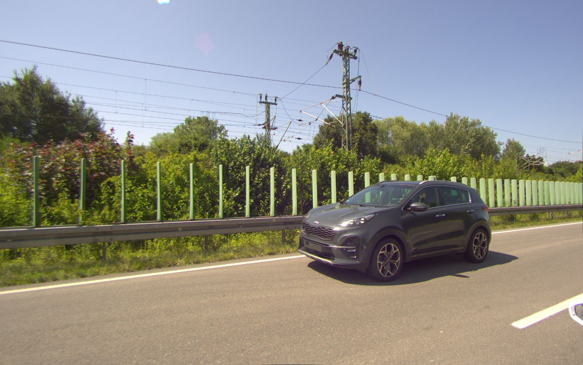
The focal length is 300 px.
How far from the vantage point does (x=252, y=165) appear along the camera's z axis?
36.4 feet

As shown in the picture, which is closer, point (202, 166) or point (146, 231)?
point (146, 231)

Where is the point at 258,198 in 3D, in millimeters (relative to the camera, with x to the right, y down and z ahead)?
(-1225, 476, 10446)

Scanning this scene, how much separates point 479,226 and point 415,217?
1.90 m

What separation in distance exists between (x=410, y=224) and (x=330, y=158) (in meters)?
7.58

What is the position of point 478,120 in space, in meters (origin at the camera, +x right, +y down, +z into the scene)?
(43.96, -14.52, 71.10)

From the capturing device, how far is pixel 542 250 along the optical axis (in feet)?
23.6

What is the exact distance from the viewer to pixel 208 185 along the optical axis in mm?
9638

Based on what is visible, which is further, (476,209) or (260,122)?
(260,122)

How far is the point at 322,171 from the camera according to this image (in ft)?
41.9

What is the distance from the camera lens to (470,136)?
6556cm

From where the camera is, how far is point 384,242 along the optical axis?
17.3 feet

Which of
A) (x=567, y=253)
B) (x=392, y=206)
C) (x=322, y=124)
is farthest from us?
(x=322, y=124)

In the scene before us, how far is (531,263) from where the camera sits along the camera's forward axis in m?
5.92

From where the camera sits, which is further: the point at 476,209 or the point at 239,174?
the point at 239,174

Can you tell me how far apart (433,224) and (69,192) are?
915 cm

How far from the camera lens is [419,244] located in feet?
17.0

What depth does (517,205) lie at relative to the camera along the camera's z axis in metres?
13.5

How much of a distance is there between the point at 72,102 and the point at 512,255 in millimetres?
40865

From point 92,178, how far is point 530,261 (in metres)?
10.9

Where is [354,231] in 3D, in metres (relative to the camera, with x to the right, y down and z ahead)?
(1.20, 0.87, 5.87)

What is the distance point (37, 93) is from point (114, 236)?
34187 mm

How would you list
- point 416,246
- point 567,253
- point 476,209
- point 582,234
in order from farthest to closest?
point 582,234, point 567,253, point 476,209, point 416,246
